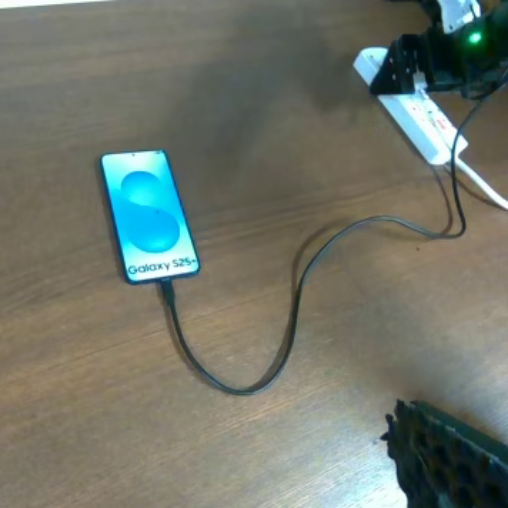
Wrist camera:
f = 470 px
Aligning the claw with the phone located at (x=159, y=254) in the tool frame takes 1.1 inches left and 5.1 inches down.
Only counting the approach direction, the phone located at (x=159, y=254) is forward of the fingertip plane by 13.6 inches.
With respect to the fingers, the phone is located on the left.
